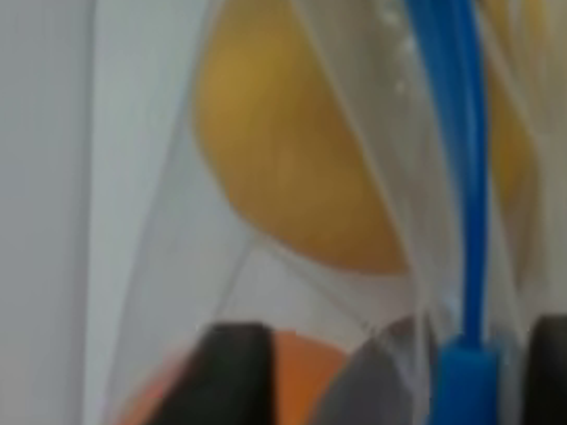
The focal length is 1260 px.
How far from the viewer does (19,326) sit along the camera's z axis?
0.480 meters

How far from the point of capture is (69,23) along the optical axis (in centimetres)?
50.8

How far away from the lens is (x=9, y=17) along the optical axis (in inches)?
19.45

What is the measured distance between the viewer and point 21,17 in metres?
0.497

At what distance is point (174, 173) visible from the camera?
1.462ft

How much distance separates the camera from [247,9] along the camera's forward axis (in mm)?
270

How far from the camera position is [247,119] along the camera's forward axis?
10.20 inches

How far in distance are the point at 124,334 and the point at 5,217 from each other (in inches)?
2.49

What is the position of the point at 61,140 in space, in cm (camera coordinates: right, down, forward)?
(-8.6, -2.8, 49.9)

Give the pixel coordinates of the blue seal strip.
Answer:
(474, 165)

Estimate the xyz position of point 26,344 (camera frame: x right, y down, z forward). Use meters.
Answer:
(-0.094, 0.048, 0.481)

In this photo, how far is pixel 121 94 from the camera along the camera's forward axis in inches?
19.04
